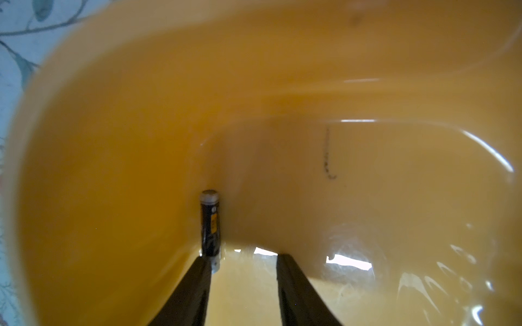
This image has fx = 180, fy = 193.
**Question:** How far are you from the battery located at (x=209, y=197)? Measure from the fingertips. Report lengths in inches. Format: JSON
**Answer:** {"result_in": 1.5}

